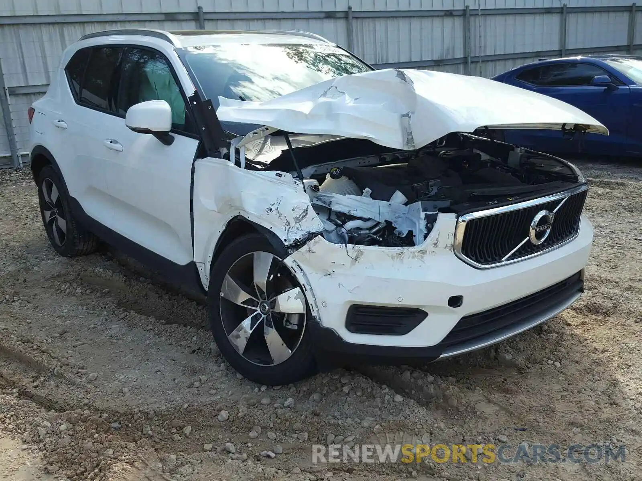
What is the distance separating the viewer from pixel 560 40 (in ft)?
50.4

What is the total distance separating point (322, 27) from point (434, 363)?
925cm

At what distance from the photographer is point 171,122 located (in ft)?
11.3

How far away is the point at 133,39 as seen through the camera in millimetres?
4219

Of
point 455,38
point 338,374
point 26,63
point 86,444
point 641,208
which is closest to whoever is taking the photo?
point 86,444

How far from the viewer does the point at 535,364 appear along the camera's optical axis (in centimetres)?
340

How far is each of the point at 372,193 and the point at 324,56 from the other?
1700 mm

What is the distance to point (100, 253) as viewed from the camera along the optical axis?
541cm

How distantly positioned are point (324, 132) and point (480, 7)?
1223 cm

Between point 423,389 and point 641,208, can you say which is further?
point 641,208

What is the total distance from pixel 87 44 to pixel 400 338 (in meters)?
3.56

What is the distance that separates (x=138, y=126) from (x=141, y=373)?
1.39 meters

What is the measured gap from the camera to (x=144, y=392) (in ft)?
10.7

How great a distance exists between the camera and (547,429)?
9.30 ft

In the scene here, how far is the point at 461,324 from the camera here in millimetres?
2818

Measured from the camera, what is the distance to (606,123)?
8086 mm

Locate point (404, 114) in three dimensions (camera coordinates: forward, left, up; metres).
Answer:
(2.83, -0.39, 0.59)

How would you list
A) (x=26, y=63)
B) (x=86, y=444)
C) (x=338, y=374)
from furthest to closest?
(x=26, y=63), (x=338, y=374), (x=86, y=444)

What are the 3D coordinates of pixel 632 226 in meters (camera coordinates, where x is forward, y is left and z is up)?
(5.67, -2.89, 0.13)

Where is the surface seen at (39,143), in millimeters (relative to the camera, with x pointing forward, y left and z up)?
(5090, 2340, 807)

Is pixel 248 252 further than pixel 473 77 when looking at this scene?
No

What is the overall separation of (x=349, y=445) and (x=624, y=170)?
6.67 metres
